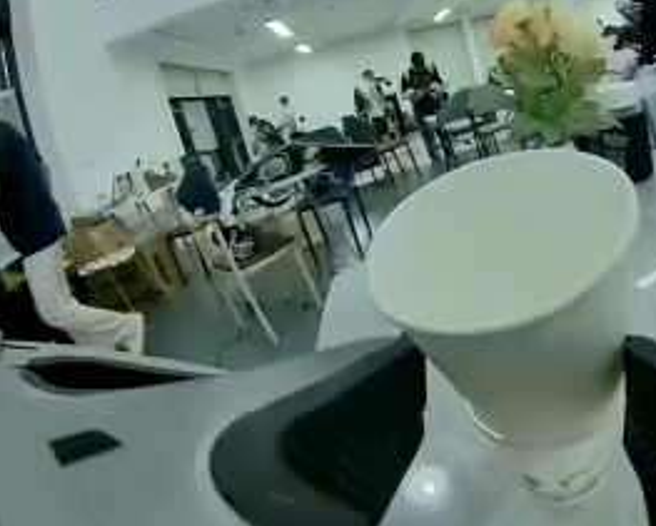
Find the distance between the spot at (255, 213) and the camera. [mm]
2142 millimetres
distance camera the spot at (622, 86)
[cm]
38.5 centimetres
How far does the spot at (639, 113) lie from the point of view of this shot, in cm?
37.9 centimetres
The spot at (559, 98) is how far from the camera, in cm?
31.1 centimetres
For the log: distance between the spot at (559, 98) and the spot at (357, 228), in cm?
279.2 centimetres
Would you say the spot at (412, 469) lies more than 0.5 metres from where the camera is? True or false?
false
